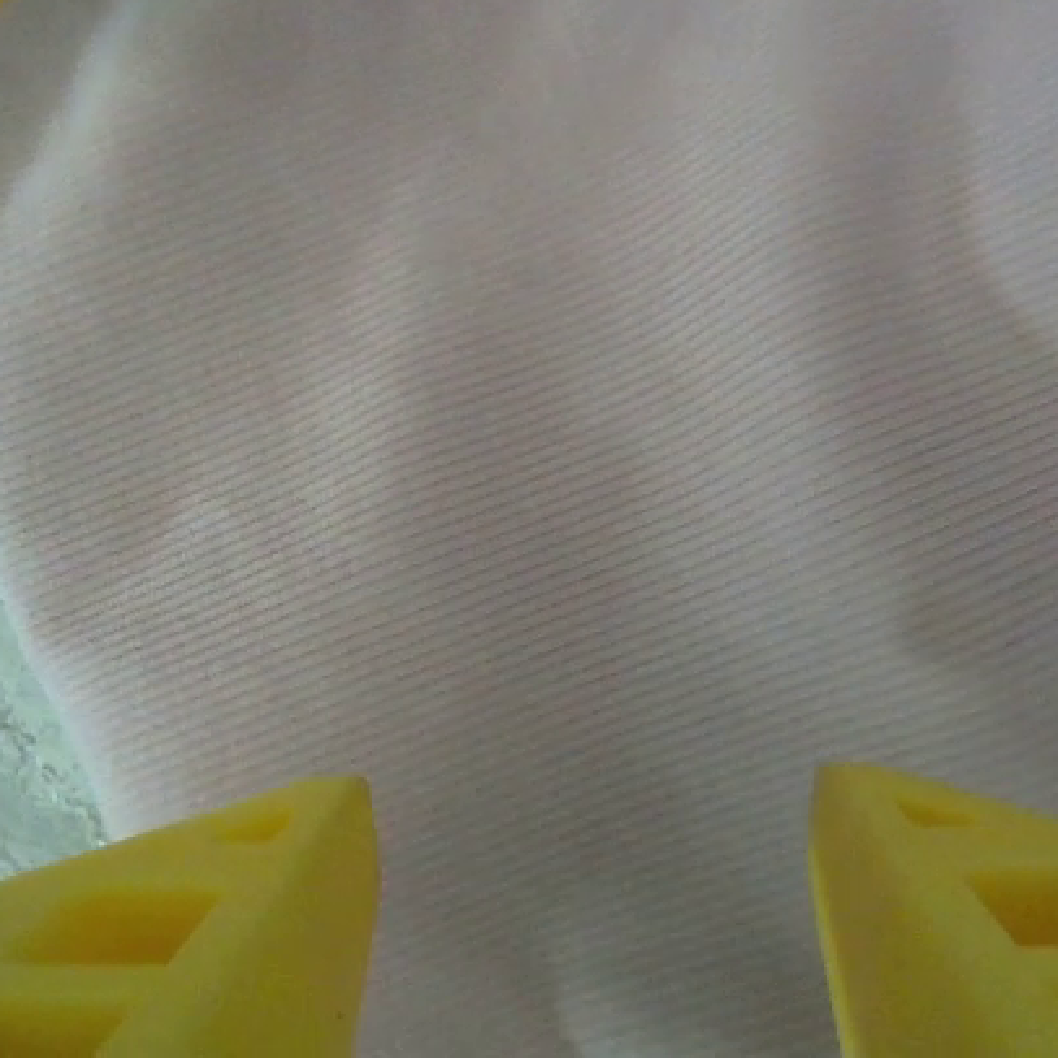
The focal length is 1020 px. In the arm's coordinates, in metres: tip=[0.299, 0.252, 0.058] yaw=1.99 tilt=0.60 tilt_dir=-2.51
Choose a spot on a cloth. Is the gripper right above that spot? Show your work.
Cloth: pixel (593, 323)
Spot straight below the gripper: (639, 749)
Gap right in the picture ≈ -0.004 m
Gap up in the picture ≈ 0.057 m
Picture right, in the arm's axes = (cos(yaw), sin(yaw)) = (cos(1.99), sin(1.99)) = (-0.407, 0.913)
Picture up, in the arm's axes = (-sin(yaw), cos(yaw)) = (-0.913, -0.407)
Move = gap right × picture right + gap up × picture up = -0.004 × (-0.407, 0.913) + 0.057 × (-0.913, -0.407) = (-0.050, -0.027) m
New position = tip + move = (0.299, 0.252) + (-0.050, -0.027) = (0.249, 0.225) m
Distance to move = √((-0.050)² + (-0.027)²) = 0.057 m
Lined up (within 0.02 m)? 0.057 ≥ 0.02, so no
